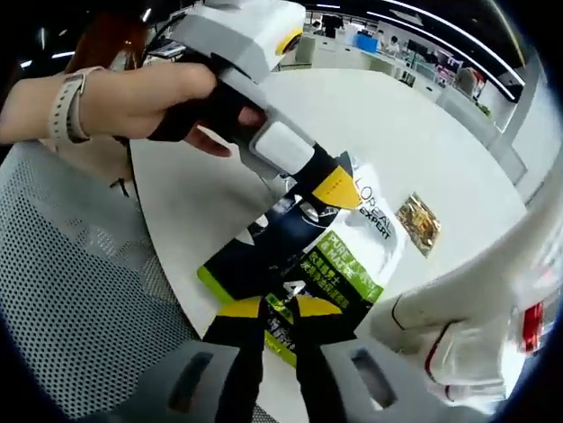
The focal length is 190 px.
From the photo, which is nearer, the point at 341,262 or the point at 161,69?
the point at 161,69

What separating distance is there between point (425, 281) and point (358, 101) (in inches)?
15.40

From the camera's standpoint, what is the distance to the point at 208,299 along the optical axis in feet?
0.418

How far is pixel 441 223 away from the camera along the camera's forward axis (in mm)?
184

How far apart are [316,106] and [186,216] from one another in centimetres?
29.1

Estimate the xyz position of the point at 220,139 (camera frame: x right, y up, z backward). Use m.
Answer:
(-0.082, 0.096, -0.234)

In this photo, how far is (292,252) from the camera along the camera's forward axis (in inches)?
5.37

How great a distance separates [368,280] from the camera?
128mm

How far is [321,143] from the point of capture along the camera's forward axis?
0.243m

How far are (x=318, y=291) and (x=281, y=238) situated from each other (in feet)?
0.157

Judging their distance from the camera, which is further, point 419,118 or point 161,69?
point 419,118

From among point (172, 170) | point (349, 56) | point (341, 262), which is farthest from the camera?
point (349, 56)

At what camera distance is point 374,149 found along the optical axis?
25.0 cm

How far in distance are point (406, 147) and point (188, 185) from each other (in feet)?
1.137

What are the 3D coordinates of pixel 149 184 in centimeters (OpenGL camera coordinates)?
(-15.8, 3.3, -18.6)

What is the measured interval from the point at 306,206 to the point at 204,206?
3.86 inches

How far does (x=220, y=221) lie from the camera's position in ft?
0.546

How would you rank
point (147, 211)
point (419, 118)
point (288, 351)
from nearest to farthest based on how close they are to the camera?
point (288, 351) → point (147, 211) → point (419, 118)

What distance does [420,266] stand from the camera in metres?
0.151

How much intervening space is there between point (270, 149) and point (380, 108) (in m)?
0.414

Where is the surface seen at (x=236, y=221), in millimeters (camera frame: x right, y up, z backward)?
(-41, -9, -168)

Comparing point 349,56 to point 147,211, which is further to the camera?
point 349,56

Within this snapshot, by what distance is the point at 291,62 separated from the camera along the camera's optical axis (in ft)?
9.007
